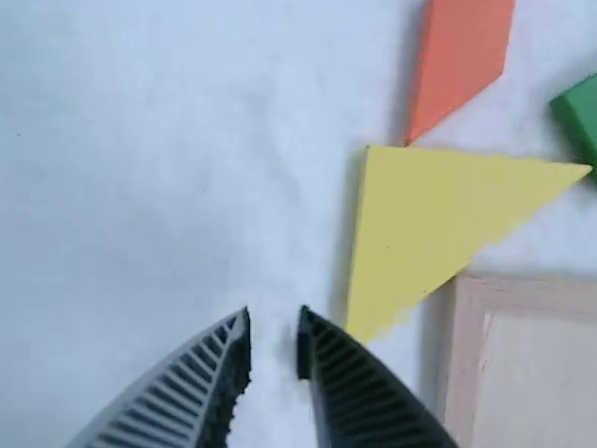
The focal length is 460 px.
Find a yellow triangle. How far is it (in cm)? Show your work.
Pixel: (432, 206)
Edge pixels: (390, 147), (472, 254)
Span in pixels = √((472 − 390)² + (254 − 147)²) = 135 px
True span ≈ 4.3 cm
Depth = focal length × true span / span in pixels = 460 × 4.3 / 135 = 14.7 cm
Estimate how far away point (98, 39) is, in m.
0.159
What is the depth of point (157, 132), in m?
0.159
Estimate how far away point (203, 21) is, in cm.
15.5
